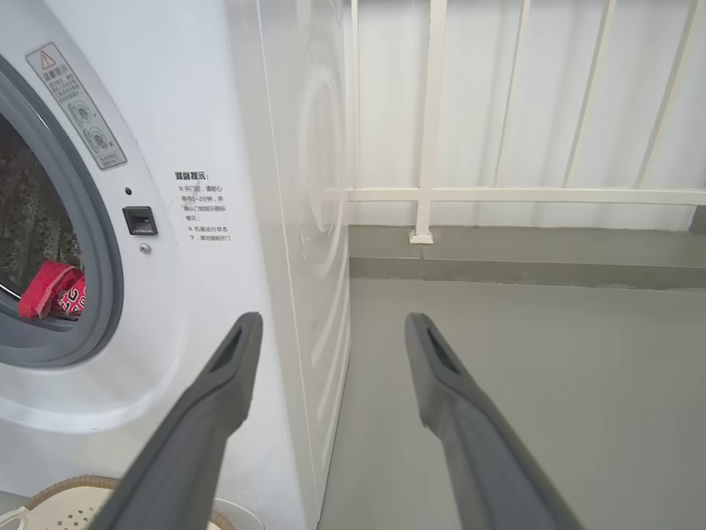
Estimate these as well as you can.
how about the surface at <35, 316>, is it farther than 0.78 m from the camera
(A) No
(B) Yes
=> A
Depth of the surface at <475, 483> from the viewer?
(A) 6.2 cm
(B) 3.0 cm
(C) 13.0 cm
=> A
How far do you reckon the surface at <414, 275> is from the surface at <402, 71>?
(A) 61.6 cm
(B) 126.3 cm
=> A
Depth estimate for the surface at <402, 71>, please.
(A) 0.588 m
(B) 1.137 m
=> B
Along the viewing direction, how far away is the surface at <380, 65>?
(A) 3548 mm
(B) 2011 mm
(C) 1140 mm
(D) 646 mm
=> C
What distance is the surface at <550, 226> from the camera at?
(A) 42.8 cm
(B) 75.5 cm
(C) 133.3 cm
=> C
